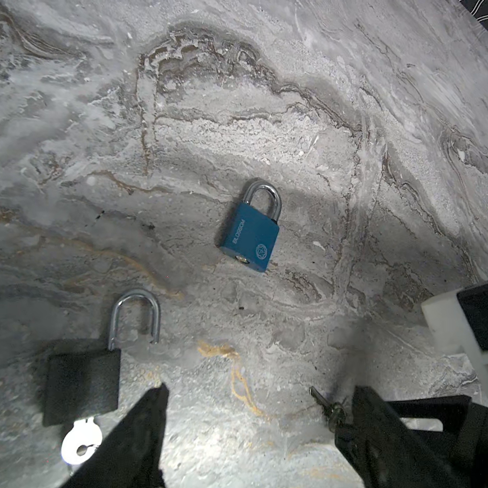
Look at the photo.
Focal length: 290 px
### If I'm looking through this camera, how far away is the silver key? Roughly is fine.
Roughly 141 millimeters.

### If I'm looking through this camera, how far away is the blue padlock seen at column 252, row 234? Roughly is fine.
Roughly 201 millimeters.

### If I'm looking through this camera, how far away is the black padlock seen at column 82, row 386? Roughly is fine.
Roughly 139 millimeters.

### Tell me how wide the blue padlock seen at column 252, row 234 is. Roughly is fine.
Roughly 34 millimeters.

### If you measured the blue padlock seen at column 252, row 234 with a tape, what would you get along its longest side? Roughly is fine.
Roughly 64 millimeters.

